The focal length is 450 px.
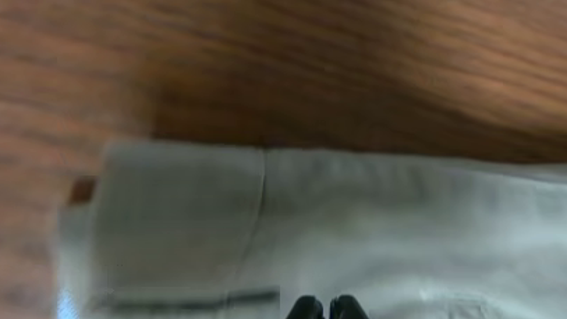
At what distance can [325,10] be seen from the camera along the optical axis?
151mm

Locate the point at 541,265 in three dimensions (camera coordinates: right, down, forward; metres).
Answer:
(0.096, 0.040, 0.160)

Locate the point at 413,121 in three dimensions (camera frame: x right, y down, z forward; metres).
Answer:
(0.046, -0.013, 0.156)

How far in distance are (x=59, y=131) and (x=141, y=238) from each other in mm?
40

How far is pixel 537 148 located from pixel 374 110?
6.7cm

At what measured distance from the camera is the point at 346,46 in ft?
0.50

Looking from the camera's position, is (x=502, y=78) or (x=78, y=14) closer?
(x=78, y=14)

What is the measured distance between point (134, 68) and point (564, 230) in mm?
161

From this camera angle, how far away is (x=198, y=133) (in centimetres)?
14.5

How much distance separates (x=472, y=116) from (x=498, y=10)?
0.136 feet

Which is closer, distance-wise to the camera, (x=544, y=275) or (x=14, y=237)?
(x=14, y=237)

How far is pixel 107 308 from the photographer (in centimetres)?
13.9

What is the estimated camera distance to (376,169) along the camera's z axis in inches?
5.97

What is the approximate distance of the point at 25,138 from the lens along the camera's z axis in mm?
138

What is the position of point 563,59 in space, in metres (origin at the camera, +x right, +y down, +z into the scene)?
(0.109, -0.039, 0.165)

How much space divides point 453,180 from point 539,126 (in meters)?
0.04

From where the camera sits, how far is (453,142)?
158mm

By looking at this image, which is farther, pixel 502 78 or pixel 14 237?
pixel 502 78

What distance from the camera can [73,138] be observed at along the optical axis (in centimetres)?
14.0

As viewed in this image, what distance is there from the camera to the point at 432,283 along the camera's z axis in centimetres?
15.4
